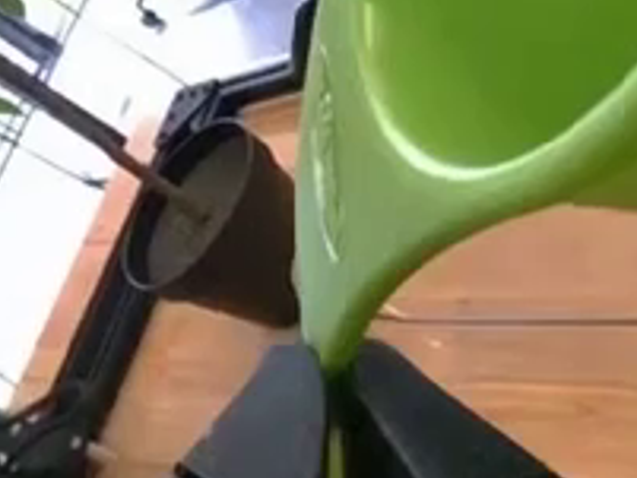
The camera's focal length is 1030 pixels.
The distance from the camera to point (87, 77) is 3.32 m.
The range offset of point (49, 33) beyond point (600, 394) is 2.85 m.
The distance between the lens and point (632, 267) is 0.50 m.
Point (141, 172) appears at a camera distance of 0.63 m.
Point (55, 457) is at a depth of 0.75 m.
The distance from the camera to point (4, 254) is 2.87 m.
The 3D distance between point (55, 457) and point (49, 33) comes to 2.80 m.
